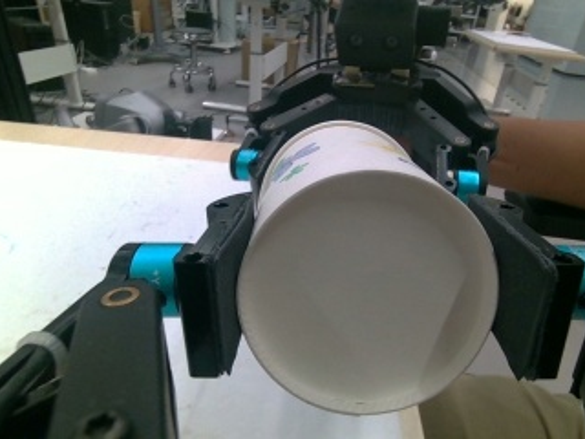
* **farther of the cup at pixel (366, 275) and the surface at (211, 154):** surface at (211, 154)
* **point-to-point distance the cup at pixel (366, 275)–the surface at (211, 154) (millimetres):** 505
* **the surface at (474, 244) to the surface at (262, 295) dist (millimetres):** 44
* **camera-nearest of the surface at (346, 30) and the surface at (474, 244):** surface at (474, 244)
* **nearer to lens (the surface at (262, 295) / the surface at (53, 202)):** surface at (262, 295)
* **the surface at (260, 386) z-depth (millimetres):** 242
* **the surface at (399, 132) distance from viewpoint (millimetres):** 212
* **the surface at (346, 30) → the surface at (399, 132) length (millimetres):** 59
